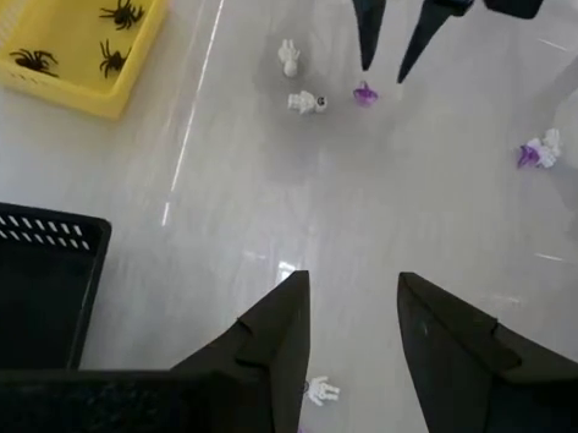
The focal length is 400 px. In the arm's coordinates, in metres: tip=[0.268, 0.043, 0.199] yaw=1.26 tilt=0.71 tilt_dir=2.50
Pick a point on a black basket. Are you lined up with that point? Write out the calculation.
Black basket: at (14, 255)
Where the gripper would land, going straight down: (261, 327)
Offset right in the image ≈ -0.167 m
Offset up in the image ≈ 0.042 m
Image right, in the arm's axes = (cos(yaw), sin(yaw)) = (cos(1.26), sin(1.26)) = (0.306, 0.952)
Image up, in the arm's axes = (-sin(yaw), cos(yaw)) = (-0.952, 0.306)
Move = offset right × image right + offset up × image up = -0.167 × (0.306, 0.952) + 0.042 × (-0.952, 0.306) = (-0.091, -0.146) m
Target = tip + move = (0.268, 0.043) + (-0.091, -0.146) = (0.177, -0.103) m
Distance to move = √((-0.091)² + (-0.146)²) = 0.172 m
Lined up (within 0.02 m)? 0.172 ≥ 0.02, so no
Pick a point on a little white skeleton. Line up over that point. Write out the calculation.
Little white skeleton: at (304, 102)
Where the gripper would land, going straight down: (261, 327)
Offset right in the image ≈ 0.026 m
Offset up in the image ≈ 0.189 m
Image right, in the arm's axes = (cos(yaw), sin(yaw)) = (cos(1.26), sin(1.26)) = (0.306, 0.952)
Image up, in the arm's axes = (-sin(yaw), cos(yaw)) = (-0.952, 0.306)
Move = offset right × image right + offset up × image up = 0.026 × (0.306, 0.952) + 0.189 × (-0.952, 0.306) = (-0.172, 0.083) m
Target = tip + move = (0.268, 0.043) + (-0.172, 0.083) = (0.096, 0.126) m
Distance to move = √((-0.172)² + 0.083²) = 0.191 m
Lined up already (within 0.02 m)? 0.191 ≥ 0.02, so no
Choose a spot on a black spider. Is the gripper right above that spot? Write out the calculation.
Black spider: at (125, 15)
Where the gripper would land, going straight down: (261, 327)
Offset right in the image ≈ -0.127 m
Offset up in the image ≈ 0.244 m
Image right, in the arm's axes = (cos(yaw), sin(yaw)) = (cos(1.26), sin(1.26)) = (0.306, 0.952)
Image up, in the arm's axes = (-sin(yaw), cos(yaw)) = (-0.952, 0.306)
Move = offset right × image right + offset up × image up = -0.127 × (0.306, 0.952) + 0.244 × (-0.952, 0.306) = (-0.271, -0.046) m
Target = tip + move = (0.268, 0.043) + (-0.271, -0.046) = (-0.003, -0.003) m
Distance to move = √((-0.271)² + (-0.046)²) = 0.275 m
Lined up (within 0.02 m)? 0.275 ≥ 0.02, so no
